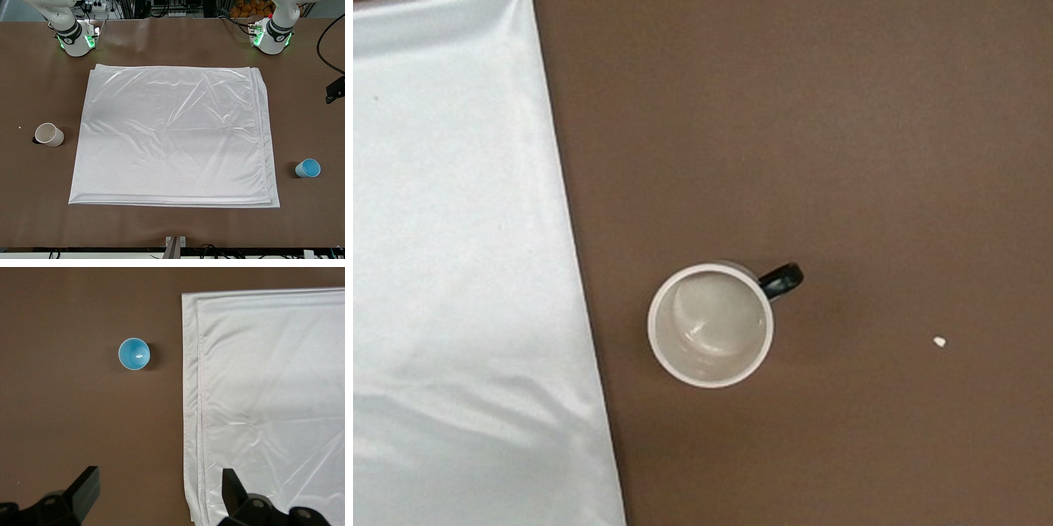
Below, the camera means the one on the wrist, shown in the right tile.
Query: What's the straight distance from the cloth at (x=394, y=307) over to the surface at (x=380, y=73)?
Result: 20.1 centimeters
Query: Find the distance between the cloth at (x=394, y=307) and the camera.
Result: 63.8 centimeters
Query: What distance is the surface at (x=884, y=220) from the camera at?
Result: 57.9 centimeters
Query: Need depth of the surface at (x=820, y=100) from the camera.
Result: 57.8 centimeters
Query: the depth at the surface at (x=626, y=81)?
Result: 59.8 centimeters
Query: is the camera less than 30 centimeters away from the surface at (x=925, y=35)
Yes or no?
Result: no
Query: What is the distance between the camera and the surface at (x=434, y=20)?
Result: 61.1 centimeters
